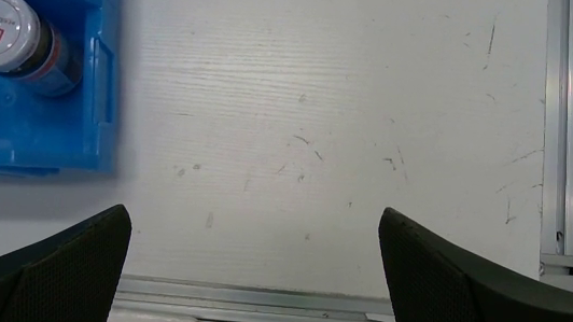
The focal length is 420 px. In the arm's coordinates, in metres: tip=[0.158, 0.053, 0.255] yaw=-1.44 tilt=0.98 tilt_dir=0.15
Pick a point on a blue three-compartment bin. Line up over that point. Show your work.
Blue three-compartment bin: pixel (25, 131)
Spot straight below the gripper: (269, 212)
Gap right in the image: about -0.234 m
Gap up in the image: about 0.073 m
Image right, in the arm's axes = (cos(yaw), sin(yaw)) = (cos(-1.44), sin(-1.44)) = (0.130, -0.991)
Image up, in the arm's axes = (-sin(yaw), cos(yaw)) = (0.991, 0.130)
Move = gap right * image right + gap up * image up = -0.234 * (0.130, -0.991) + 0.073 * (0.991, 0.130) = (0.042, 0.241) m
New position = tip + move = (0.158, 0.053) + (0.042, 0.241) = (0.200, 0.294) m
Length of the move = sqrt(0.042^2 + 0.241^2) = 0.245 m
Already lined up (within 0.02 m)? 0.245 >= 0.02, so no
